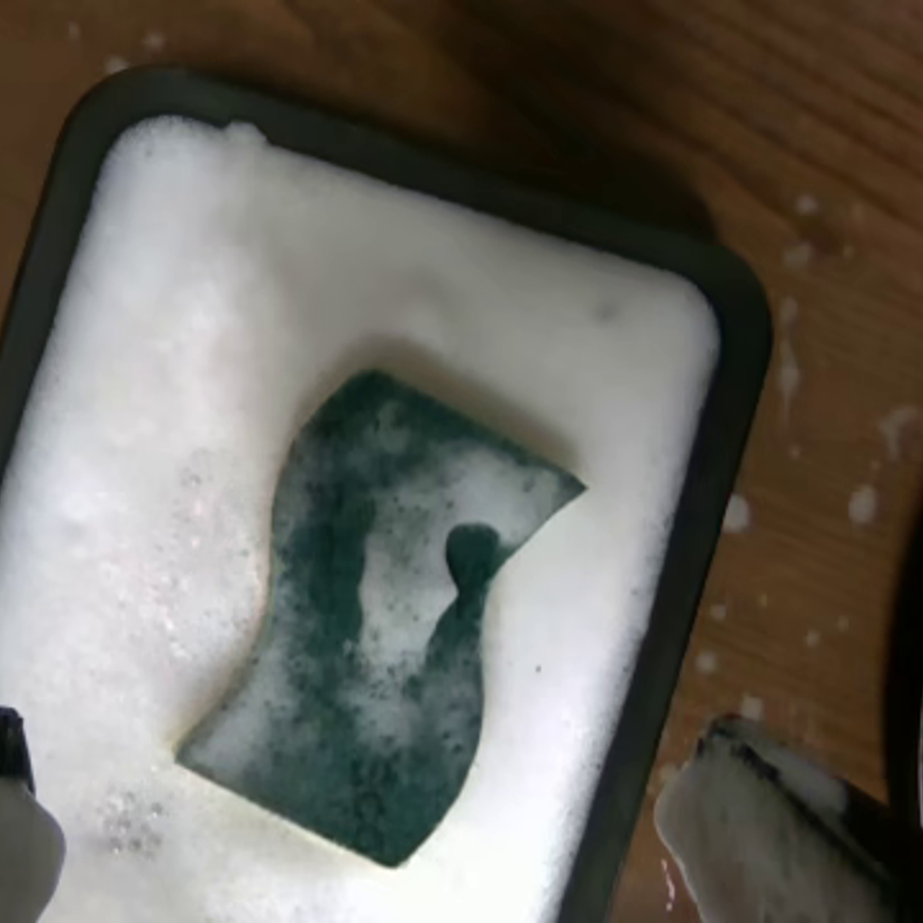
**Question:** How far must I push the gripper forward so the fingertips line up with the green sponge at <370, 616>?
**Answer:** 10.4 cm.

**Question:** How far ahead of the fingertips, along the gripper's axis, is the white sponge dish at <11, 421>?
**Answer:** 12.6 cm.

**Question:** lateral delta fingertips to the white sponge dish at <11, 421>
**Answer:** Left: 9.1 cm.

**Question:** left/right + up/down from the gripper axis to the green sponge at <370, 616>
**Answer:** Right: 0.2 cm; down: 5.7 cm.

